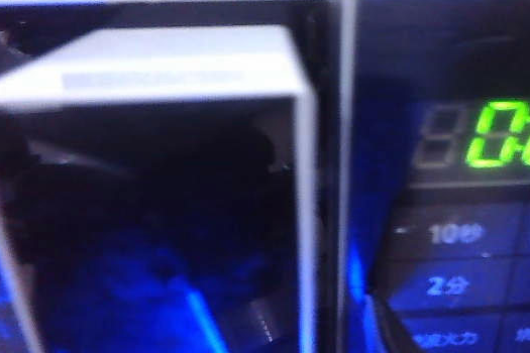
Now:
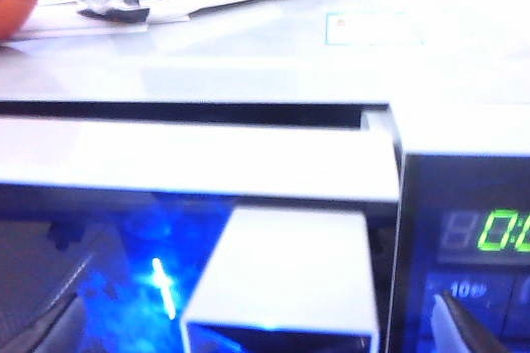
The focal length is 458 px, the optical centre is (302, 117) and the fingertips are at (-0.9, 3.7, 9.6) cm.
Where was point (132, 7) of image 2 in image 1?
out of view
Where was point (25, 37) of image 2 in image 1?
out of view
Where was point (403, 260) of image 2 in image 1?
[355, 188]
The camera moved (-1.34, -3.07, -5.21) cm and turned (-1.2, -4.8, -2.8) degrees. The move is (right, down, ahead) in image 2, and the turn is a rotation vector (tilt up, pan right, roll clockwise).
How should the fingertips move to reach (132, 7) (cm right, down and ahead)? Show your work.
In image 1: out of view, so can't triangulate
Depth ~ 23.8 cm
Right of the camera = (x - centre x) * depth / focal length = (132 - 302) * 23.8 / 458 = -8.8 cm
Down from the camera = (y - centre y) * depth / focal length = (7 - 117) * 23.8 / 458 = -5.7 cm
From the fingertips = (right, down, depth) - fingertips = (-8.8, -5.7, 23.8) - (-0.9, 3.7, 9.6) = (-7.9, -9.4, 14.2) cm
Between the fingers? no
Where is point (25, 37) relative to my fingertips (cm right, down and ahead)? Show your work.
In image 1: out of view, so can't triangulate
Depth ~ 21.7 cm
Right of the camera = (x - centre x) * depth / focal length = (25 - 302) * 21.7 / 458 = -13.1 cm
Down from the camera = (y - centre y) * depth / focal length = (37 - 117) * 21.7 / 458 = -3.8 cm
From the fingertips = (right, down, depth) - fingertips = (-13.1, -3.8, 21.7) - (-0.9, 3.7, 9.6) = (-12.2, -7.5, 12.1) cm
Between the fingers? no
